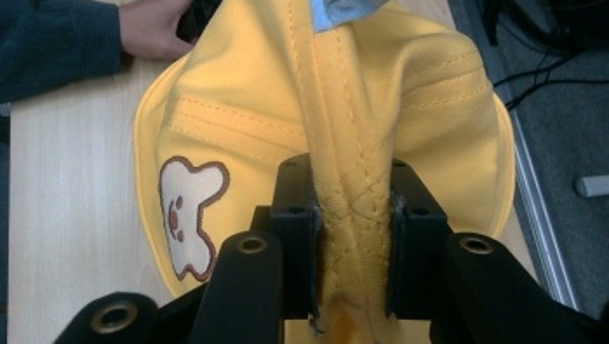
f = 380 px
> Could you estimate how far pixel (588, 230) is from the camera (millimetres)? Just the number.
1305
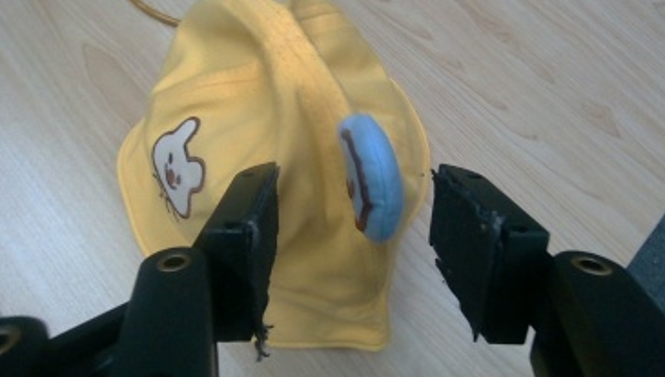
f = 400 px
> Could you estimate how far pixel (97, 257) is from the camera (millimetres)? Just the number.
231
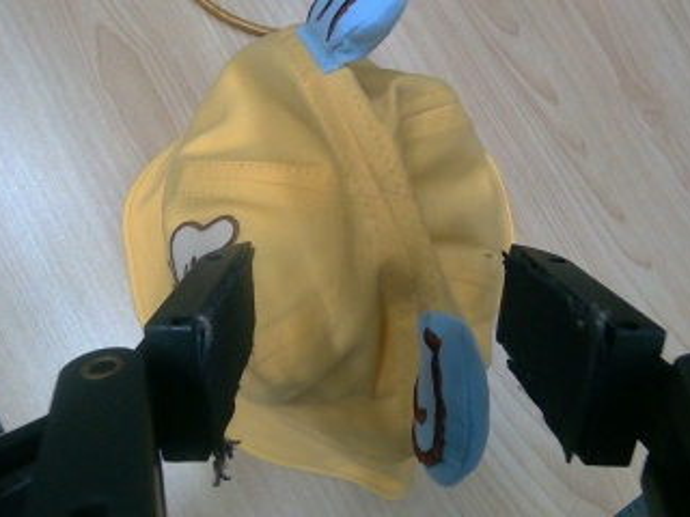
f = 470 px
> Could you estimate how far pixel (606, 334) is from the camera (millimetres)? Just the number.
69
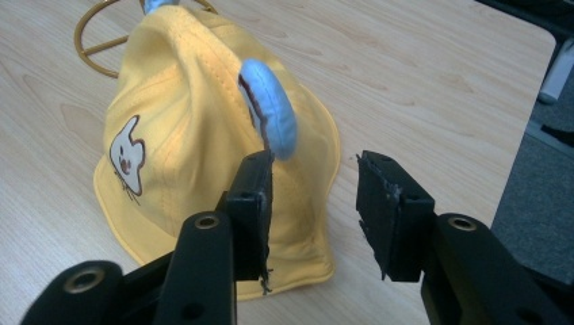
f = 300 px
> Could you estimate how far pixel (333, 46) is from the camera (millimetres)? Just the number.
350
